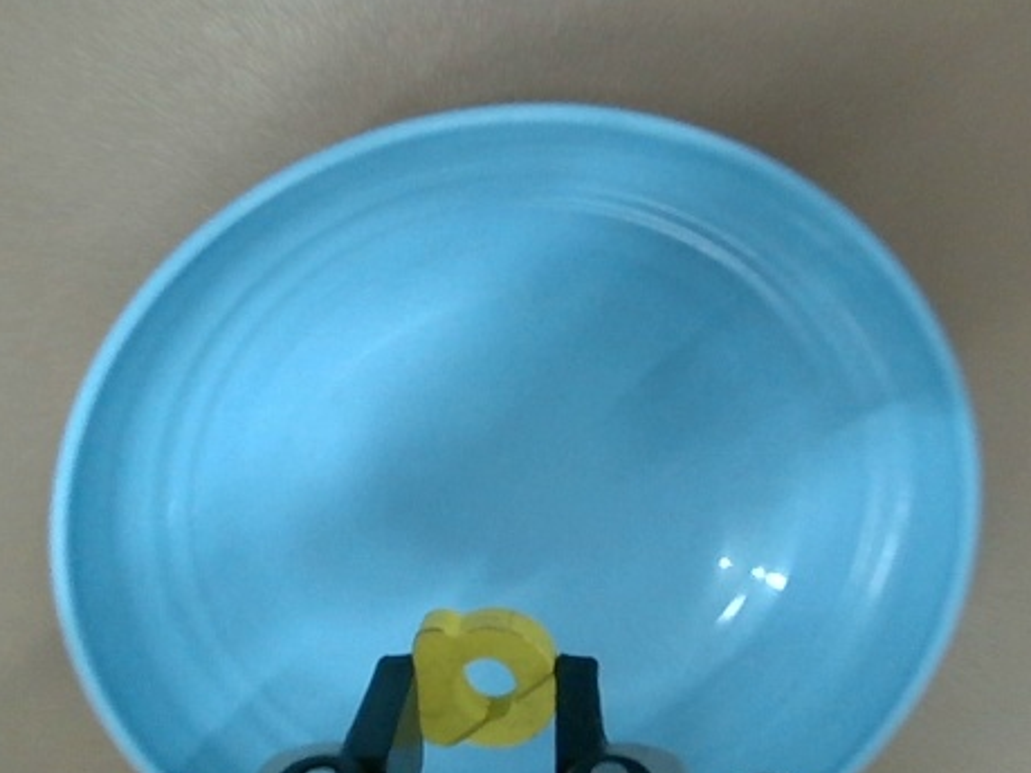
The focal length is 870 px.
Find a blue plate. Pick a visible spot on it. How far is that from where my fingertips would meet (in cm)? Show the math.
Where the fingertips would meet: pixel (484, 707), depth ≈ 16.4 cm
Blue plate: pixel (569, 367), depth ≈ 19.1 cm
Forward = object depth − fingertip depth = 19.1 − 16.4 = 2.7 cm
Right of the fingertips ≈ 1.7 cm
Down from the fingertips ≈ -6.5 cm
Distance = √(forward² + right² + down²) = √(2.7² + 1.7² + (-6.5)²) = 7.2 cm
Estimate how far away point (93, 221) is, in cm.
17.7
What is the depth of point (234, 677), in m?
0.201
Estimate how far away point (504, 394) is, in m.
0.192
